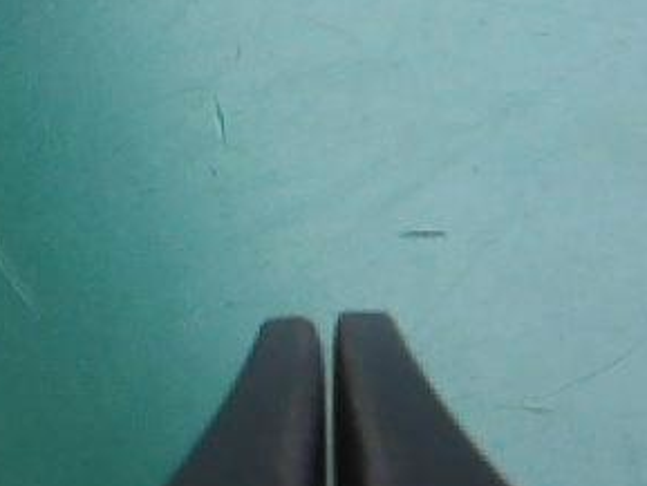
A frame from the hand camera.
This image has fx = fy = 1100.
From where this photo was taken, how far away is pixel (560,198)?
About 0.228 meters from the camera.
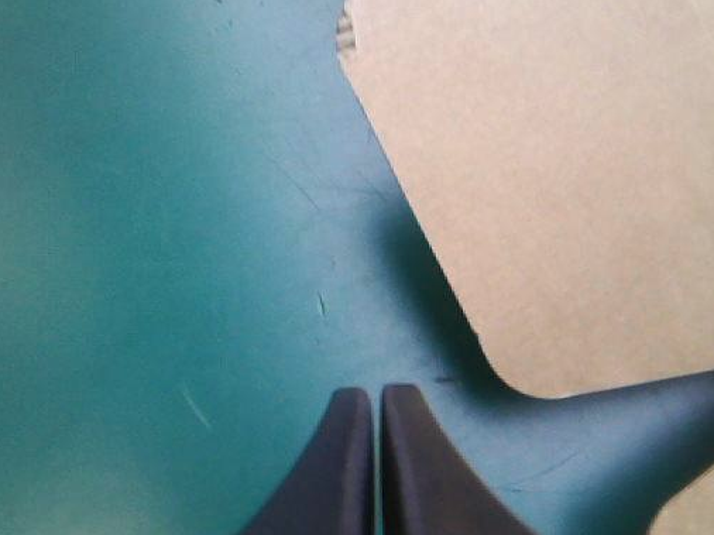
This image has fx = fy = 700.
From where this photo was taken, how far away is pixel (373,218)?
About 0.250 meters from the camera.
